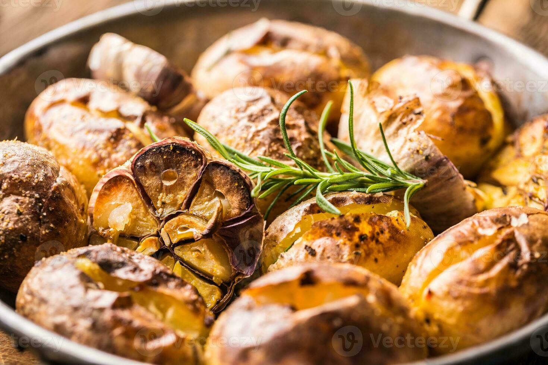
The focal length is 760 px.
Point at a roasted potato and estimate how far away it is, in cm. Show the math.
Location: (282, 63)
Opposite edges: (198, 59), (368, 67)
Size in pixels = √((368 − 198)² + (67 − 59)²) = 170 px
True size ≈ 6.3 cm
Distance = focal length × true size / size in pixels = 760 × 6.3 / 170 = 28.2 cm
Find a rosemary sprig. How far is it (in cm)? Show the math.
Location: (316, 178)
Opposite edges: (185, 120), (424, 181)
Size in pixels = √((424 − 185)² + (181 − 120)²) = 247 px
True size ≈ 7.1 cm
Distance = focal length × true size / size in pixels = 760 × 7.1 / 247 = 21.8 cm
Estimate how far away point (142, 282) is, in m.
0.183
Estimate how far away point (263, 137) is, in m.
0.232
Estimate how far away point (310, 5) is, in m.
0.327
